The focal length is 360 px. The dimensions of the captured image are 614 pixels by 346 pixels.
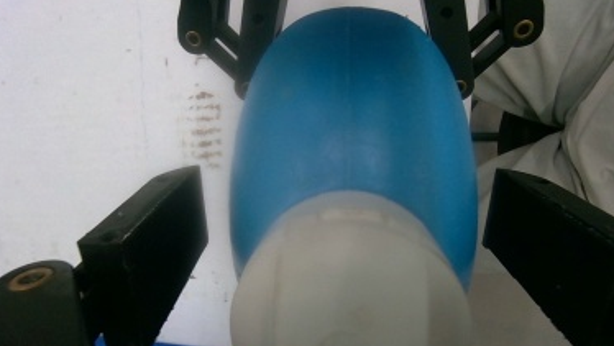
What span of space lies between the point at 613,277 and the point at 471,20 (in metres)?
0.280

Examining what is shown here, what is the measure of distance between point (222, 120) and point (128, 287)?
0.877 feet

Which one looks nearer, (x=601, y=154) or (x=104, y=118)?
(x=104, y=118)

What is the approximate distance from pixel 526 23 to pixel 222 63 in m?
0.088

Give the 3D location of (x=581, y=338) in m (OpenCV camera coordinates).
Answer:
(0.061, 0.037, 0.078)

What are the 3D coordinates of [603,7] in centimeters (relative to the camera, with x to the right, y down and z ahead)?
(30.5, -17.1, 36.2)

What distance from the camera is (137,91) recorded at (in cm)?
34.0

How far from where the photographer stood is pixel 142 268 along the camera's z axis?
0.083m

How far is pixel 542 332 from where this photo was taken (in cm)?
97.0

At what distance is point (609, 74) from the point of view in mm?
367

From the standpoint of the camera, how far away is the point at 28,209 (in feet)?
1.231

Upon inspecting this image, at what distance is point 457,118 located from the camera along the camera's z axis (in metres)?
0.060

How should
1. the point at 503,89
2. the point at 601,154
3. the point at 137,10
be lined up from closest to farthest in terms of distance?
1. the point at 137,10
2. the point at 601,154
3. the point at 503,89

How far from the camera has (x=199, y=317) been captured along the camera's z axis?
36.5 cm

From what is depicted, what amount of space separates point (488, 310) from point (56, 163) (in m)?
1.067

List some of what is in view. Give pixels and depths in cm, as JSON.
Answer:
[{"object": "white cap", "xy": [348, 297], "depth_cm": 4.1}]

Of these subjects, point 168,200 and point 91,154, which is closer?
point 168,200

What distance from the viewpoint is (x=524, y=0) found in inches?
3.79
